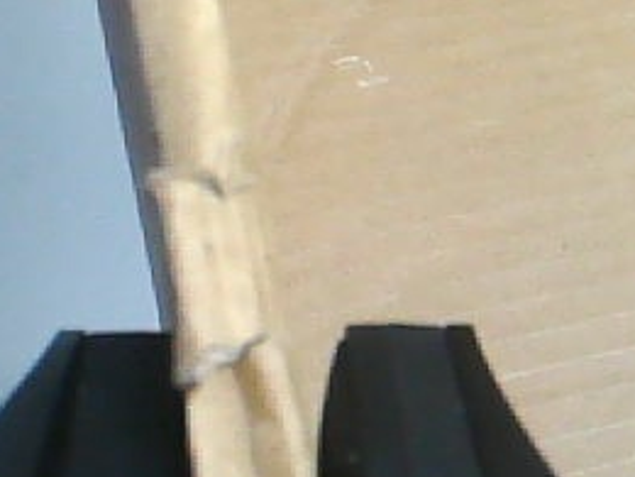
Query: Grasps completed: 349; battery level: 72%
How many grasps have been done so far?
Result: So far, 349 grasps have been completed.
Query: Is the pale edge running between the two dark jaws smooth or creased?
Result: It is creased, with a couple of rough breaks across it.
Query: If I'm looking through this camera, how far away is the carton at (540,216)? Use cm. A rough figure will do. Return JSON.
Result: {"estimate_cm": 32}
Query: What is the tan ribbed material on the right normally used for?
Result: It is normally used for packing, shipping or storing things.
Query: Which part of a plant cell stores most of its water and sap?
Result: The central vacuole
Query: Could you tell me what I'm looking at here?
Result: A close-up shows tan cardboard with a creased edge between two black gripper jaws, with a plain blue-grey area on the left.
